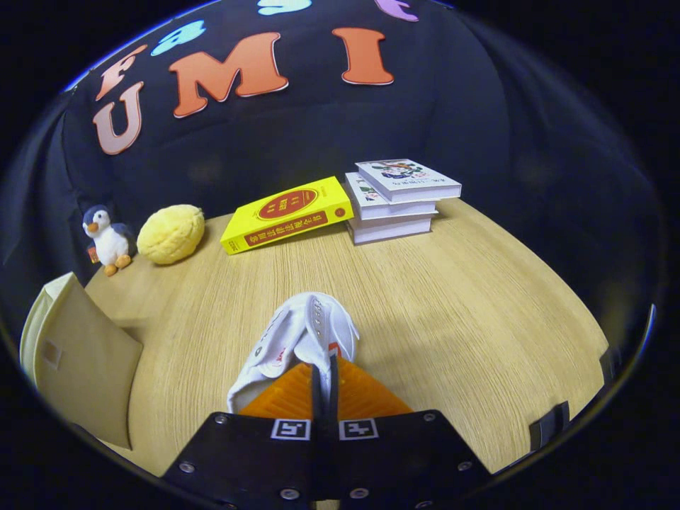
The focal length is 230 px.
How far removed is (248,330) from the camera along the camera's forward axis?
0.28 meters

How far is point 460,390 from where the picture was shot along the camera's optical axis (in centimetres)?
18.5

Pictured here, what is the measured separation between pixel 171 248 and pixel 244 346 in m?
0.32

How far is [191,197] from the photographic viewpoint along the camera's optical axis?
2.198 ft

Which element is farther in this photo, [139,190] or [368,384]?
[139,190]

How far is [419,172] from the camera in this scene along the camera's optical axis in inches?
20.12

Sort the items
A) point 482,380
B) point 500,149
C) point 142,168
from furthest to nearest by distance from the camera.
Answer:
1. point 500,149
2. point 142,168
3. point 482,380

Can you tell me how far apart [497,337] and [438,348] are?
9.0 cm

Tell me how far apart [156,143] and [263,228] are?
1.970 ft

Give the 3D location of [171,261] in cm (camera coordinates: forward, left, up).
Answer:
(43.0, 38.2, -1.3)

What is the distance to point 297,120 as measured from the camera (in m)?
0.57

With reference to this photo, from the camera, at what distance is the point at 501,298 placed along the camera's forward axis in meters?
0.28

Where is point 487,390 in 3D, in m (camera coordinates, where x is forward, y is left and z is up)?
(0.175, -0.170, -0.170)

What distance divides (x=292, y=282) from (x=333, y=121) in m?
0.56

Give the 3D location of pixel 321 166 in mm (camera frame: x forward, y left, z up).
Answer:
(679, 53, 318)

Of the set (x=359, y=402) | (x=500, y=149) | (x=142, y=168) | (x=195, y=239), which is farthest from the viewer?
(x=500, y=149)

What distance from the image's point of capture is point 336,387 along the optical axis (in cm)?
10.0

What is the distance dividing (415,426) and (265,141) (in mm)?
752

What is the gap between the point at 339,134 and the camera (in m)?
0.61

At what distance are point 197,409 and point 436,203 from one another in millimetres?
694

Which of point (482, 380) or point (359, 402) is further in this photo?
point (482, 380)

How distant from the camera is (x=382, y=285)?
0.34m
